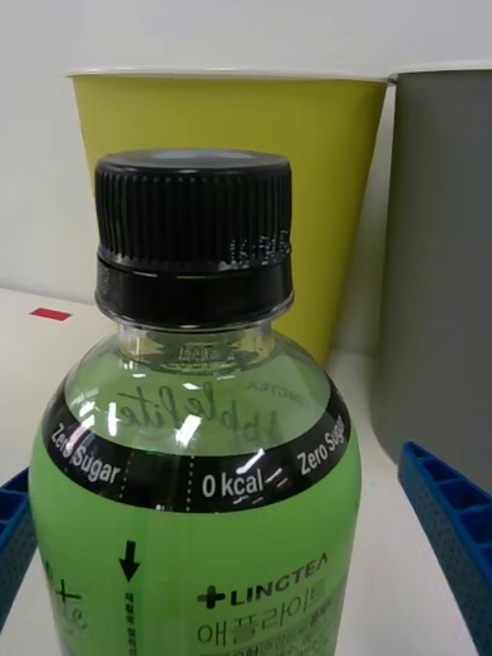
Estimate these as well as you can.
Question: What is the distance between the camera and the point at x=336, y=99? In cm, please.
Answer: approximately 24.9 cm

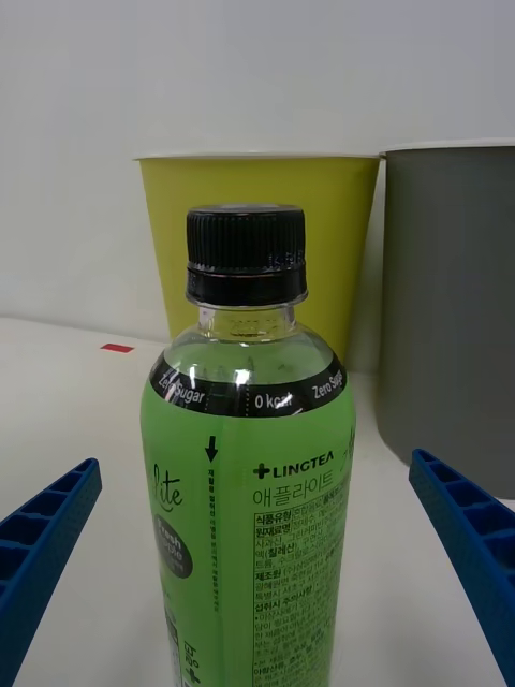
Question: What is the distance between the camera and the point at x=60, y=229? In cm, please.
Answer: approximately 58.3 cm

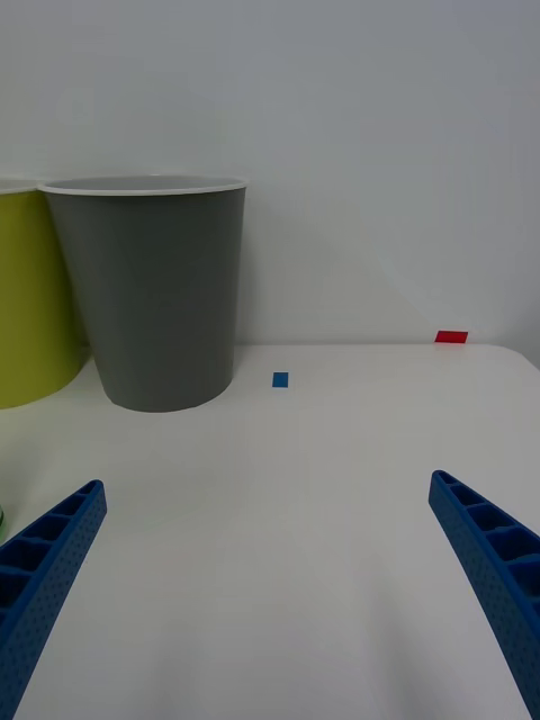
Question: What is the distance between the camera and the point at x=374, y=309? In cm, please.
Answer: approximately 63.0 cm

